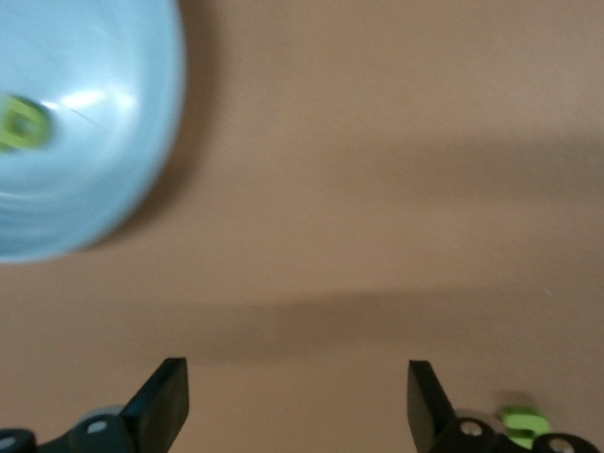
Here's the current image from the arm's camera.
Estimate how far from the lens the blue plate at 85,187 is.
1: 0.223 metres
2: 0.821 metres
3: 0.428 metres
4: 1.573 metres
1: 0.223 metres
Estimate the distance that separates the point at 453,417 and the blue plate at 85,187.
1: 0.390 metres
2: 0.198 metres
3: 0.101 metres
2: 0.198 metres
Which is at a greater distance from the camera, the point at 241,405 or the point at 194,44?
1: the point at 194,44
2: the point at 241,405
2: the point at 241,405
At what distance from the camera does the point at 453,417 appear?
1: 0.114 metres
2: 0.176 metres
1: 0.114 metres
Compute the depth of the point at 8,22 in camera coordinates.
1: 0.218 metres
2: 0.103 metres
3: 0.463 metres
1: 0.218 metres
